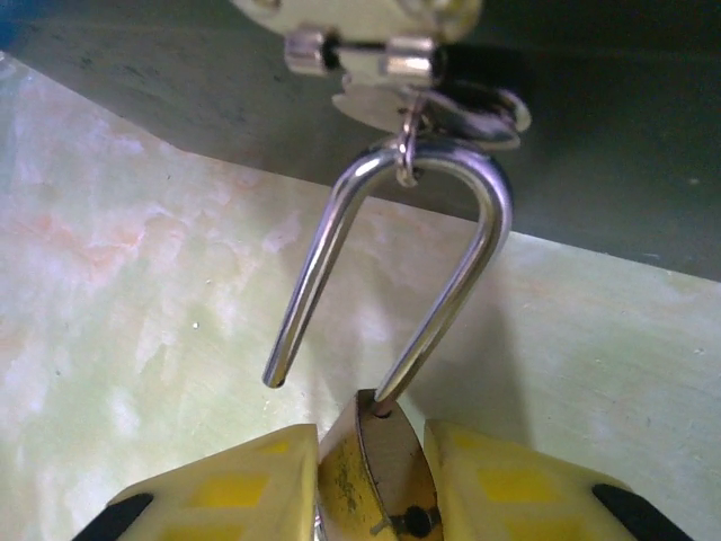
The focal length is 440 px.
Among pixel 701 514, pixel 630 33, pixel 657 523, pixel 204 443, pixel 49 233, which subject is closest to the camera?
pixel 630 33

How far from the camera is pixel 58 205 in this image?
17.6 centimetres

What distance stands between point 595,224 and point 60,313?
0.179 metres

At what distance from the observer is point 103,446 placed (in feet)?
0.463

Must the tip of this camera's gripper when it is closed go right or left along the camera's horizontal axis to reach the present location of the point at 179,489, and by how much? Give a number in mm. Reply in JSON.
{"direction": "left", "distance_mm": 29}

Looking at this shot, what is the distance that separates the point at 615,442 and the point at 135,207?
0.521 ft

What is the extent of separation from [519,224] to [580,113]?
5.1 centimetres

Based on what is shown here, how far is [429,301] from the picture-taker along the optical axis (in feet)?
0.344

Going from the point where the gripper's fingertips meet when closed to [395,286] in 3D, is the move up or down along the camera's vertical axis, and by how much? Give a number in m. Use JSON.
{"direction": "up", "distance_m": 0.033}

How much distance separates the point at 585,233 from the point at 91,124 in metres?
0.187

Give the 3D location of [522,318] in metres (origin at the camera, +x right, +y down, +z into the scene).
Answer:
(0.035, 0.010, 0.096)

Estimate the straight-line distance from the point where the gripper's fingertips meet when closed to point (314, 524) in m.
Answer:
0.022

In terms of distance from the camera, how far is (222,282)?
13.3 cm

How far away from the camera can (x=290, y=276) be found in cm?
12.3

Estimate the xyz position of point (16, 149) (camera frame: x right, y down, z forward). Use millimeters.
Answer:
(-158, -55, 197)

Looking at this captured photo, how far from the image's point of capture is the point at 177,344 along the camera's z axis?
136 mm

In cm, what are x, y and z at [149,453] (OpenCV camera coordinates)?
(-6.5, 5.6, 13.3)

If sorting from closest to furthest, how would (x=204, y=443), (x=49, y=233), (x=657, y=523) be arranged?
(x=657, y=523) < (x=204, y=443) < (x=49, y=233)

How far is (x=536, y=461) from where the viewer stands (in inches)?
2.81

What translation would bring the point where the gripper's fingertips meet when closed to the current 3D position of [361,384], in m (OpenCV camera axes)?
(-0.002, -0.008, 0.016)

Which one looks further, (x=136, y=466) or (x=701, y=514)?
(x=136, y=466)

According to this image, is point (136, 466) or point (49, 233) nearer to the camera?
point (136, 466)

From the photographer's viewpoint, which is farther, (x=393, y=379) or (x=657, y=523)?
(x=393, y=379)

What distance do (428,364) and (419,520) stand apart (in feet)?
0.119

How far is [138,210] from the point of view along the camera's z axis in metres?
0.155

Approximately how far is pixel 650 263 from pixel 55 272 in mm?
195

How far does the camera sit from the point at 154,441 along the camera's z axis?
133 millimetres
